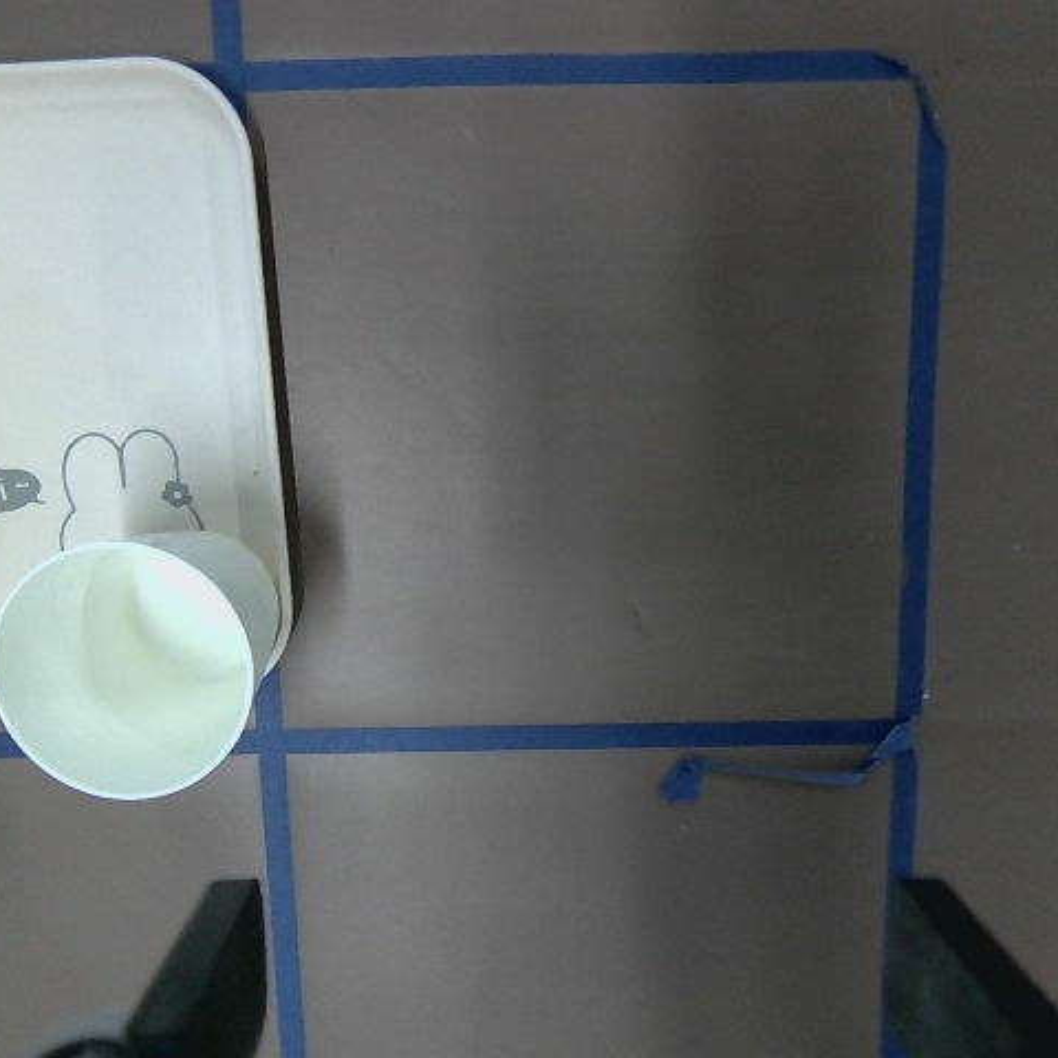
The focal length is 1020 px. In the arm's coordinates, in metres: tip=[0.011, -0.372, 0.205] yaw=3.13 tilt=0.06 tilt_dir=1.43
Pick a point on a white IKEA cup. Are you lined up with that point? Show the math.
White IKEA cup: pixel (131, 644)
Going straight down, the gripper lands at: (544, 593)
Offset right in the picture ≈ -0.151 m
Offset up in the picture ≈ -0.016 m
Picture right, in the arm's axes = (cos(yaw), sin(yaw)) = (cos(3.13), sin(3.13)) = (-1.000, 0.012)
Picture up, in the arm's axes = (-sin(yaw), cos(yaw)) = (-0.012, -1.000)
Move = offset right × picture right + offset up × picture up = -0.151 × (-1.000, 0.012) + (-0.016) × (-0.012, -1.000) = (0.151, 0.014) m
Goal = tip + move = (0.011, -0.372) + (0.151, 0.014) = (0.162, -0.358) m
Length of the move = √(0.151² + 0.014²) = 0.152 m
Lined up (within 0.02 m)? 0.152 ≥ 0.02, so no
